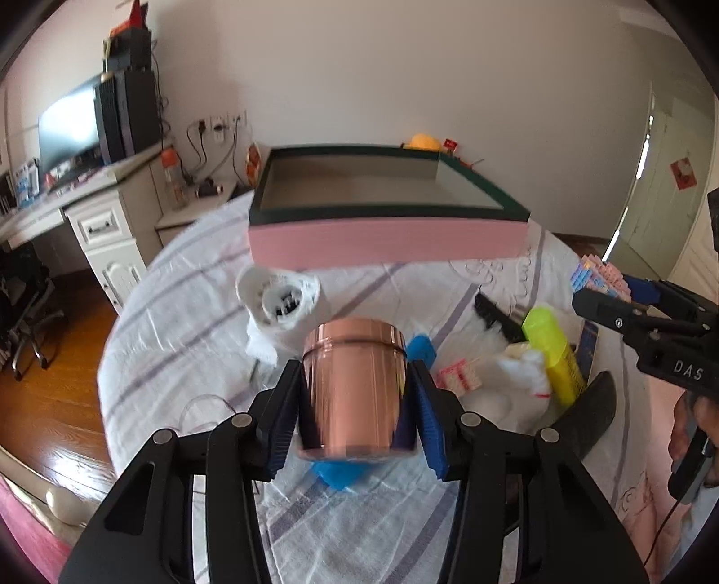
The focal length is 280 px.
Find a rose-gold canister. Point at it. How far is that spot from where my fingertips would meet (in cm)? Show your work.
Where the fingertips would meet: at (352, 367), depth ~ 13.1 cm
Rose-gold canister: at (355, 360), depth ~ 9.4 cm
Forward = object depth - fingertip depth = 9.4 - 13.1 = -3.7 cm
Right of the fingertips ~ 0.1 cm
Down from the fingertips ~ -1.3 cm
Distance = sqrt(forward**2 + right**2 + down**2) = sqrt((-3.7)**2 + 0.1**2 + (-1.3)**2) = 3.9 cm
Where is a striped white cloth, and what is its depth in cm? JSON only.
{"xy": [175, 365], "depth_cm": 15.6}
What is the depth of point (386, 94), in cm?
105.6
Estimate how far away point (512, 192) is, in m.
1.545
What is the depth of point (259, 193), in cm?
24.6
